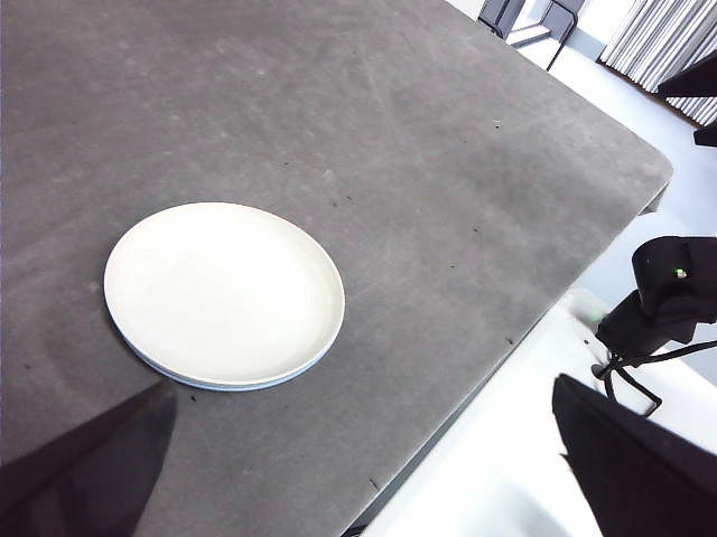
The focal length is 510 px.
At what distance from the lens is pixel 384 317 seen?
515 mm

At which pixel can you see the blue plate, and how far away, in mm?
(241,385), 412 mm

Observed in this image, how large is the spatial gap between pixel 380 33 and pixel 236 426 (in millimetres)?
755

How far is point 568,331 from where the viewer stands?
571 mm

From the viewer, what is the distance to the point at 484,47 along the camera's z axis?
99.9 cm

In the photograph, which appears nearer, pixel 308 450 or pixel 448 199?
pixel 308 450

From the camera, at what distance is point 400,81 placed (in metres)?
0.83

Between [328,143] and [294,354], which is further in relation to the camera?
[328,143]

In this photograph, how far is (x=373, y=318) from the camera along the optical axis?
0.51 meters

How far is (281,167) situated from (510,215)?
0.31 m

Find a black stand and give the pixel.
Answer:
(661, 295)

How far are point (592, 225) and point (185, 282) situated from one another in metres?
0.55

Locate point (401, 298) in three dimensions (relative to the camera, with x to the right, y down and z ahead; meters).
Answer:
(0.037, 0.031, 0.537)

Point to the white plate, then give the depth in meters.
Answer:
(223, 293), 0.477 meters

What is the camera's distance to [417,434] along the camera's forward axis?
446 millimetres

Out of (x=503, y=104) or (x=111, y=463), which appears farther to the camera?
(x=503, y=104)

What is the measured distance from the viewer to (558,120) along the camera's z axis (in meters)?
0.90

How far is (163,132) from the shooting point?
59.2cm

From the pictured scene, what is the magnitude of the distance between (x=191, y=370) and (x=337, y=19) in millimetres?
710

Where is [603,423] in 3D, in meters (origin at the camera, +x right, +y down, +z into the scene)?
(0.045, 0.030, 0.098)
